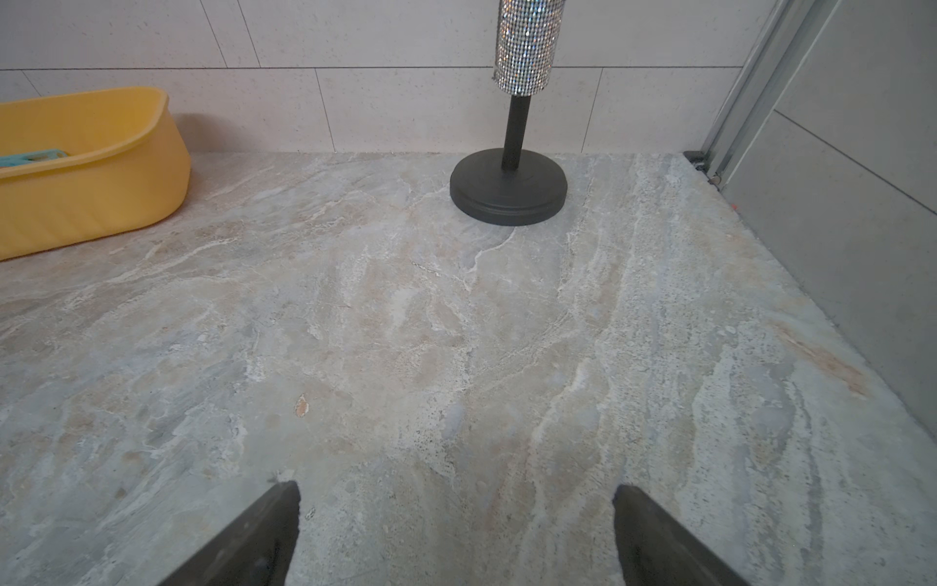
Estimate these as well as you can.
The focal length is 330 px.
Prompt: From the wrist camera view, is the shallow yellow plastic storage box at <109, 190> on the gripper's left side? Reply YES or NO.
Response: YES

Prompt: Depth estimate for the shallow yellow plastic storage box at <109, 190>, please. I need it in cm.
Response: 26.2 cm

Prompt: If I want the jaws centered on the shallow yellow plastic storage box at <109, 190> vertically in the wrist view, how far up or down do I go in cm?
Response: up by 5.1 cm

